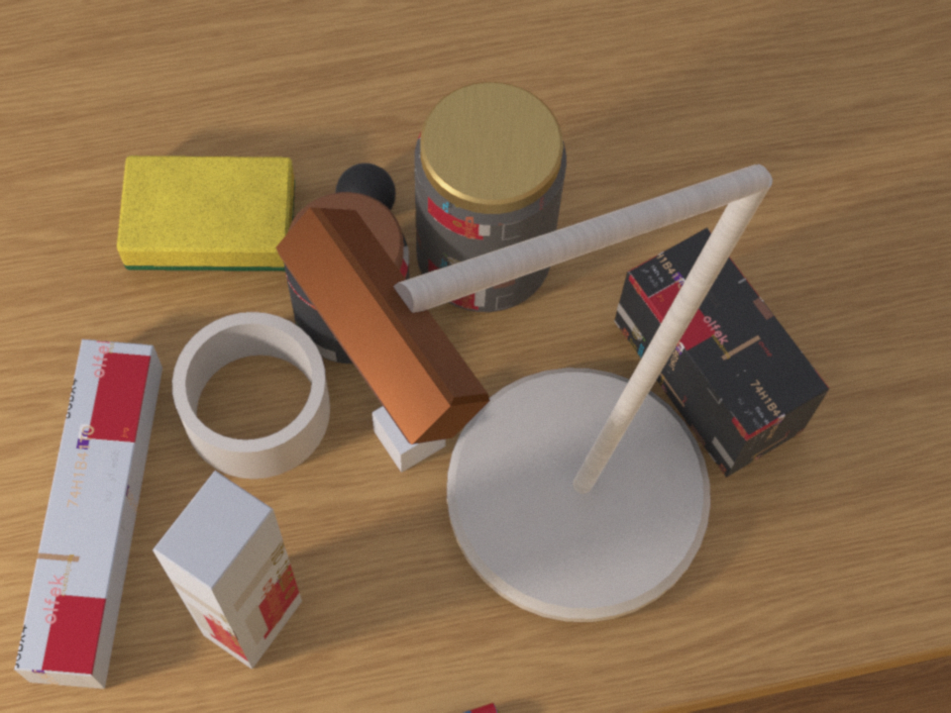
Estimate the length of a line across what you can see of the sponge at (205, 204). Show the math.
True size ≈ 7.5 cm
Endpoints: (205, 270), (206, 157)
Apparent size = √((206 − 205)² + (270 − 157)²) = 113 px
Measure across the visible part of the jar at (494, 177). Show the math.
True size ≈ 8.7 cm
Endpoints: (415, 179), (564, 176)
Apparent size = √((564 − 415)² + (179 − 176)²) = 149 px
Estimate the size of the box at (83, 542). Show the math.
True size ≈ 20.7 cm
Endpoints: (58, 685), (120, 343)
Apparent size = √((120 − 58)² + (685 − 343)²) = 348 px
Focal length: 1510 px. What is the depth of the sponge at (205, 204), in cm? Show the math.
Distance from the camera = focal length × true size / apparent size = 1510 × 7.5 / 113 = 100.2 cm
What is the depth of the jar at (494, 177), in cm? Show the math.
Distance from the camera = focal length × true size / apparent size = 1510 × 8.7 / 149 = 88.2 cm
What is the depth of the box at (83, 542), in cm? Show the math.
Distance from the camera = focal length × true size / apparent size = 1510 × 20.7 / 348 = 89.8 cm
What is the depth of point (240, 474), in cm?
92.9
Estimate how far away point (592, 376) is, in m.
0.95
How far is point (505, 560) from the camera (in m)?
0.90
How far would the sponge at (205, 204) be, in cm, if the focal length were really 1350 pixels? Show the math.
Distance from the camera = focal length × true size / apparent size = 1350 × 7.5 / 113 = 89.6 cm
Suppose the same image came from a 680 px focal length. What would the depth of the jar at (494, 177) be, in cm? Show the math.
Distance from the camera = focal length × true size / apparent size = 680 × 8.7 / 149 = 39.7 cm
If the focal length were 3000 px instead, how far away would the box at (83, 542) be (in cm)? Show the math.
Distance from the camera = focal length × true size / apparent size = 3000 × 20.7 / 348 = 178.4 cm
